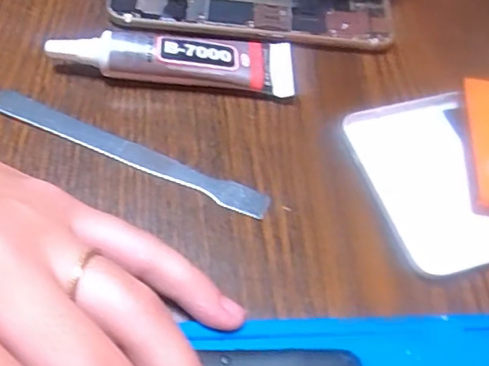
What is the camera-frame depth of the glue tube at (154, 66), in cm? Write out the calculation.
Edge pixels: (44, 52), (293, 71)
Actual size parallel to the image plane ≈ 10.9 cm
Size in the image = √((293 − 44)² + (71 − 52)²) = 250 px
Focal length ≈ 540 px
Depth = focal length × actual size ÷ size in the image = 540 × 10.9 ÷ 250 = 23.5 cm
